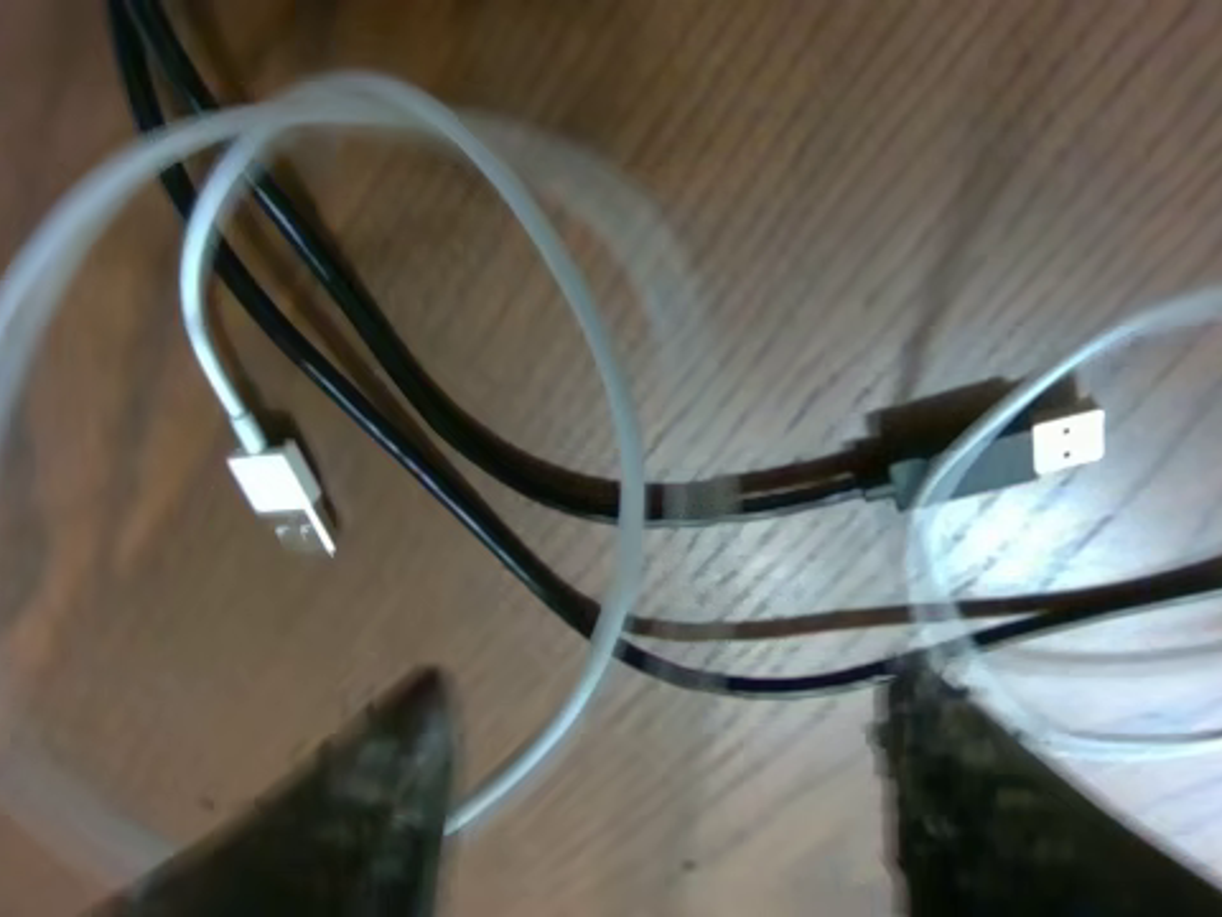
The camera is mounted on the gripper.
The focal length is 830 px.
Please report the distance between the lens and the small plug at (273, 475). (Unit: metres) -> 0.170
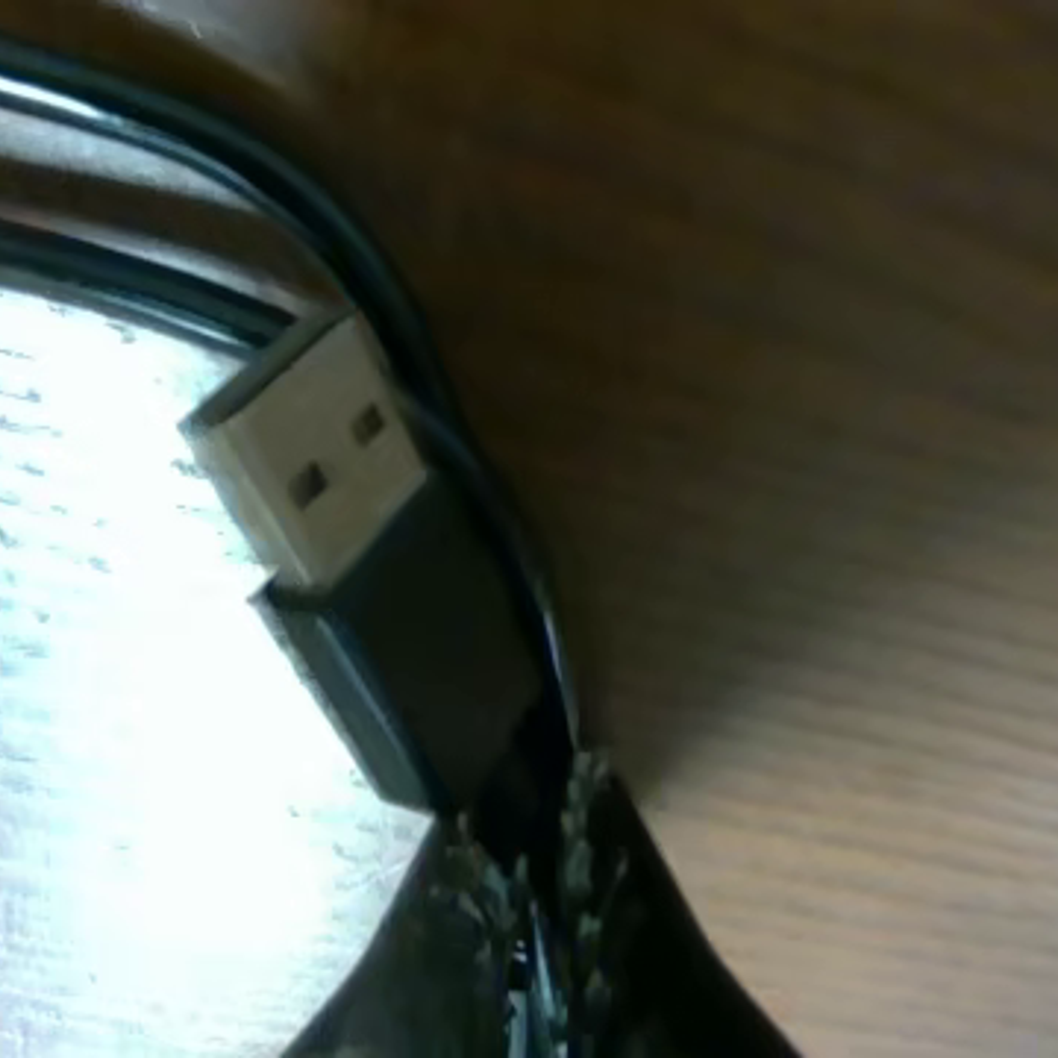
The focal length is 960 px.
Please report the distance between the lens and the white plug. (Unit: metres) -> 0.065
